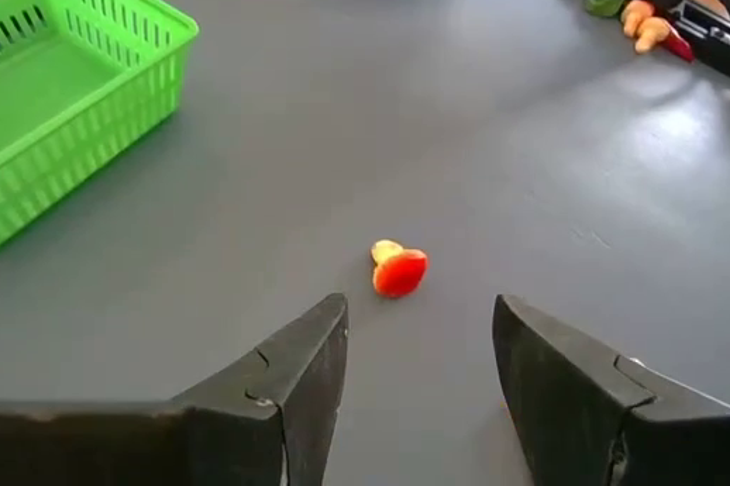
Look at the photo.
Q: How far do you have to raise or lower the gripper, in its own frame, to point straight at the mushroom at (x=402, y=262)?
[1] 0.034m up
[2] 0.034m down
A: 2
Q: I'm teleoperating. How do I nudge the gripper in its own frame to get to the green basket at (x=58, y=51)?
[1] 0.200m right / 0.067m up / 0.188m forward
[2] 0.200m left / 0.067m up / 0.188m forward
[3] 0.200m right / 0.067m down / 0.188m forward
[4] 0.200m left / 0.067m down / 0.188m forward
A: 2
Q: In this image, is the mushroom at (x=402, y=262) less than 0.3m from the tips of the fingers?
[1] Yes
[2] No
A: 1
